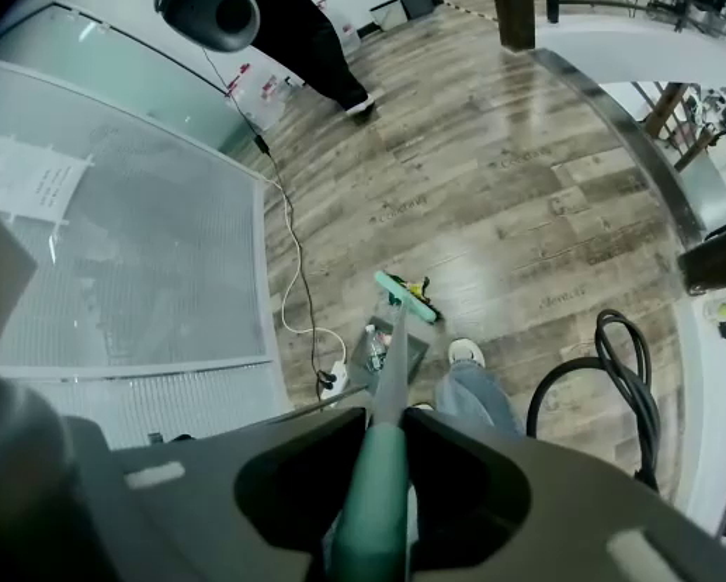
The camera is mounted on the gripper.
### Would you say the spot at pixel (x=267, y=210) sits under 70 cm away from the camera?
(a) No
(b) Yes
(a)

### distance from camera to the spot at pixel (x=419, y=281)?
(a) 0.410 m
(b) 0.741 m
(b)

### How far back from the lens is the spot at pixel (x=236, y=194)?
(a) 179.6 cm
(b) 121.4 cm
(b)

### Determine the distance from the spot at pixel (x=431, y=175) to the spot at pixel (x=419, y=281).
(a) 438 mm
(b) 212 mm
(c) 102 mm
(a)

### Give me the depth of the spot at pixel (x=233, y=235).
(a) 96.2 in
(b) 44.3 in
(b)

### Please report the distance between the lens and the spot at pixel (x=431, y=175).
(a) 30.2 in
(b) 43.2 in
(a)

